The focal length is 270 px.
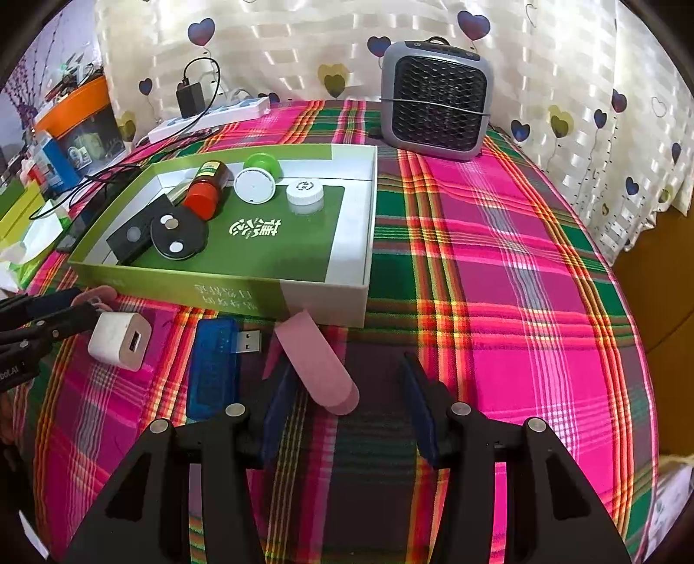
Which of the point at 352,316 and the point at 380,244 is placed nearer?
the point at 352,316

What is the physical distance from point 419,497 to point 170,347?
0.151 m

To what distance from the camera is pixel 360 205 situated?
197mm

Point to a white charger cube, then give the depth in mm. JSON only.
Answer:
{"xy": [119, 341], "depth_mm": 109}

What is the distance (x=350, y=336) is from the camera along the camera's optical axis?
0.134 meters

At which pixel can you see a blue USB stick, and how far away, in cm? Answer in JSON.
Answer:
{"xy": [215, 369], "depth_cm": 10.9}

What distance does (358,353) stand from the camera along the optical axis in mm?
129

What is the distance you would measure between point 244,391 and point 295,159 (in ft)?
0.604

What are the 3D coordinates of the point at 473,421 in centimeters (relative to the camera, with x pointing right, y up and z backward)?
(4.0, -4.0, -6.9)

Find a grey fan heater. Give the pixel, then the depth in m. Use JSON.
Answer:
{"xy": [436, 100], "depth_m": 0.204}

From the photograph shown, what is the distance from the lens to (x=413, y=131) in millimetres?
234

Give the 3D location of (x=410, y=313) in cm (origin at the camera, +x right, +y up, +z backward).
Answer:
(3.5, -1.2, -14.2)

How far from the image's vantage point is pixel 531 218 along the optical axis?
0.200 metres

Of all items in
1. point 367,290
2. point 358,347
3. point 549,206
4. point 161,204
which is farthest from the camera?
point 549,206

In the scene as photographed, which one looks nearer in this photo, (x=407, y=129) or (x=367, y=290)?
(x=367, y=290)

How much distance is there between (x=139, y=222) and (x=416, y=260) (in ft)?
0.700

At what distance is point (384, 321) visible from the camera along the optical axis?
0.456 ft

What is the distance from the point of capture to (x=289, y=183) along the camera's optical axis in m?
0.217

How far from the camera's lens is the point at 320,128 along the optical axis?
0.314m

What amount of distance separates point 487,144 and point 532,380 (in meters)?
0.350
